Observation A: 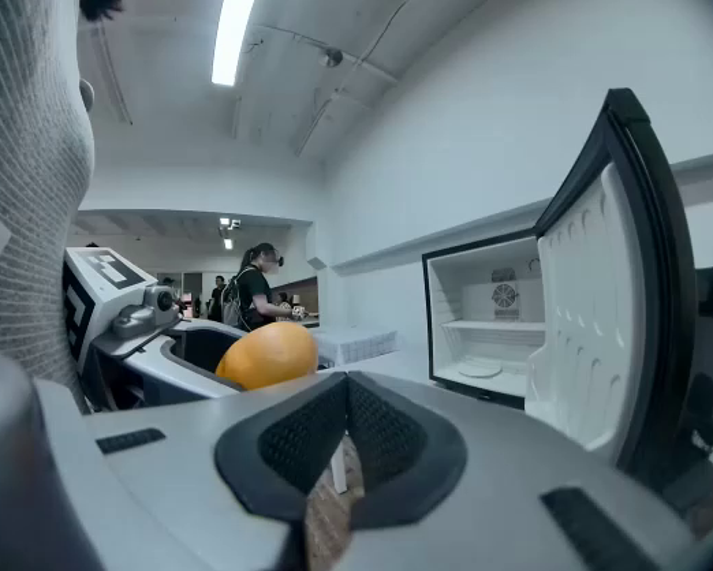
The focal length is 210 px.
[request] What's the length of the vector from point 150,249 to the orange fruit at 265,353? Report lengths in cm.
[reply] 619.6
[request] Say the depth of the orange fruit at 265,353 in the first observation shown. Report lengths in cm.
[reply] 12.6
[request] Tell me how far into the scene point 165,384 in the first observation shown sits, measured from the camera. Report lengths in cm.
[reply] 8.9
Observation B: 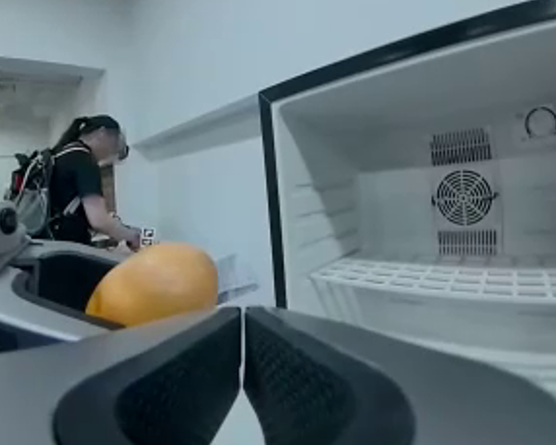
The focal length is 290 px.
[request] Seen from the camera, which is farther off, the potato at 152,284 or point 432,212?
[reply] point 432,212
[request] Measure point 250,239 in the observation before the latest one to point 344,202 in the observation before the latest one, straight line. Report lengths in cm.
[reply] 358.5
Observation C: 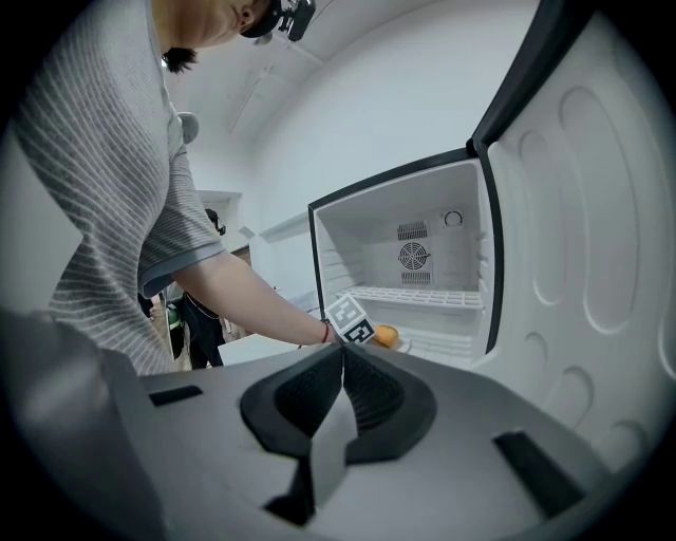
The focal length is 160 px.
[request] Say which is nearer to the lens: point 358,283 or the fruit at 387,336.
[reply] fruit at 387,336
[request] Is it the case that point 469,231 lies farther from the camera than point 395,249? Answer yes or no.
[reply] no
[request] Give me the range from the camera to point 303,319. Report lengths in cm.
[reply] 29.1
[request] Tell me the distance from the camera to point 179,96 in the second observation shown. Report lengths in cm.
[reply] 155.5
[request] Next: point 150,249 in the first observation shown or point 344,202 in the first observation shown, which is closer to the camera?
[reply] point 344,202 in the first observation shown
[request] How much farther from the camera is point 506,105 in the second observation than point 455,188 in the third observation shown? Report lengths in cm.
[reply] 9.7
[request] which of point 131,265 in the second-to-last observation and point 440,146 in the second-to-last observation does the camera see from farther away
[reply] point 440,146 in the second-to-last observation
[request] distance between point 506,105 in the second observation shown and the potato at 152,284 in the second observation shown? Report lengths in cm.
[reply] 48.2
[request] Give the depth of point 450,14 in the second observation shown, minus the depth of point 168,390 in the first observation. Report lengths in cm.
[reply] 60.4
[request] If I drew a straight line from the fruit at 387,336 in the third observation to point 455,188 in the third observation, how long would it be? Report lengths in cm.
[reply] 37.9
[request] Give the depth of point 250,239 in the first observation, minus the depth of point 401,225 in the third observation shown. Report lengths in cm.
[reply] 437.2
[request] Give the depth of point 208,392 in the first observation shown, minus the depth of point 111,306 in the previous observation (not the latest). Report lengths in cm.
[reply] -4.5
